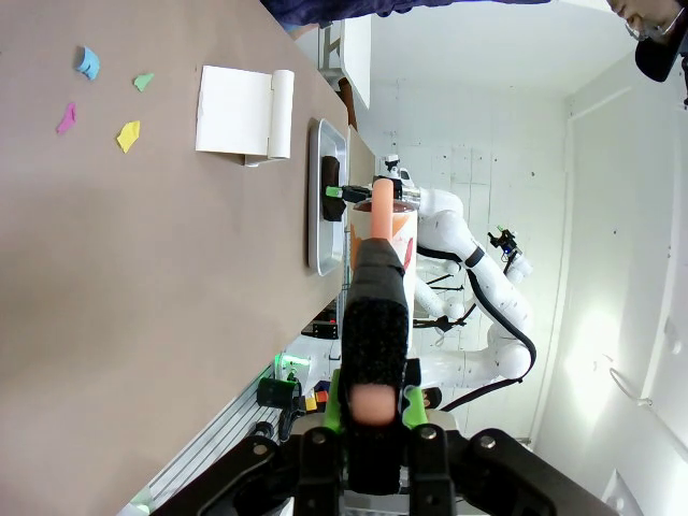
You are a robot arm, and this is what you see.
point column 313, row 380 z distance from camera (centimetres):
113
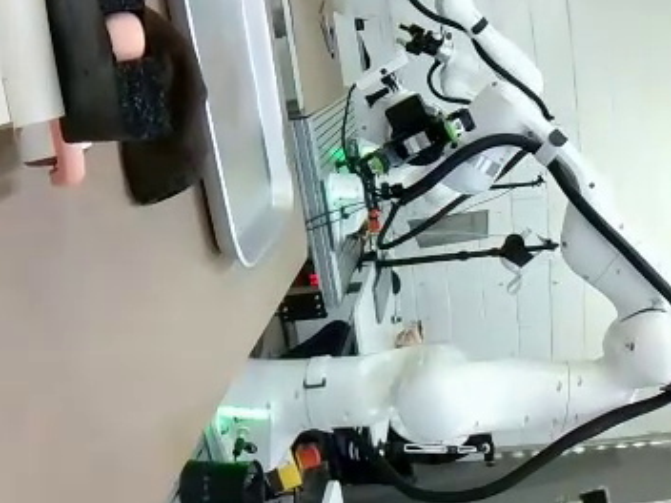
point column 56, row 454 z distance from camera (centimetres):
41
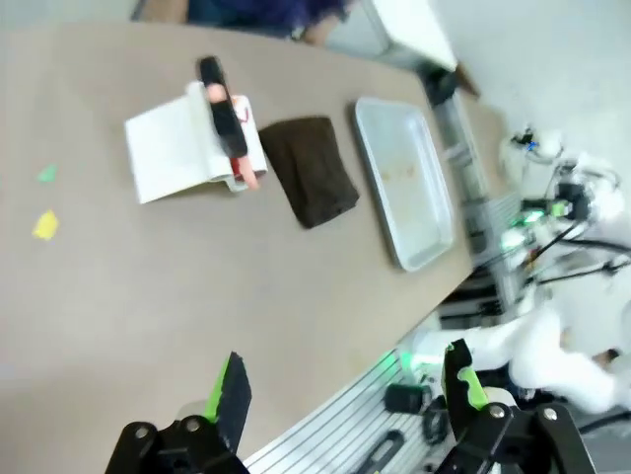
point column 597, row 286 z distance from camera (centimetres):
263
